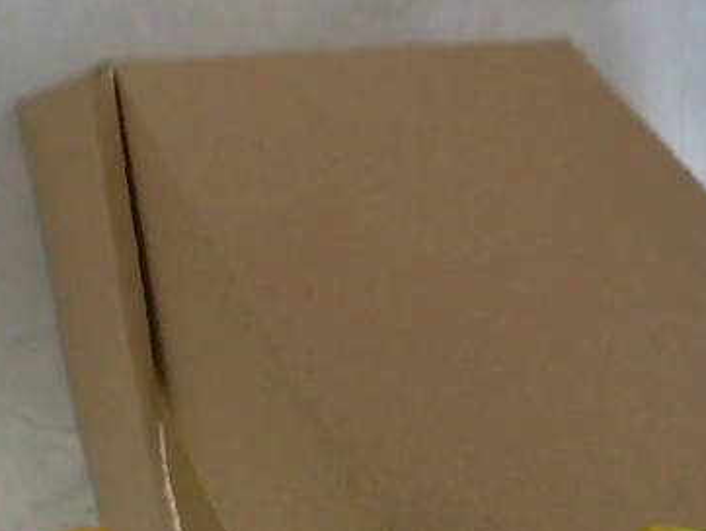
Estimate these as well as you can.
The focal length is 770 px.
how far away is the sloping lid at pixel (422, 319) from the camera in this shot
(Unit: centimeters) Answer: 13.8cm
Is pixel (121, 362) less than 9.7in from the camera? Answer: Yes
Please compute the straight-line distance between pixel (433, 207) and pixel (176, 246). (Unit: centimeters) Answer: 5.2cm
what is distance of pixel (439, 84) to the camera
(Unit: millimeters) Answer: 186mm
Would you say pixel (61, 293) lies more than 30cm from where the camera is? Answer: No
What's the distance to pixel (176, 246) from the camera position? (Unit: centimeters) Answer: 14.2cm
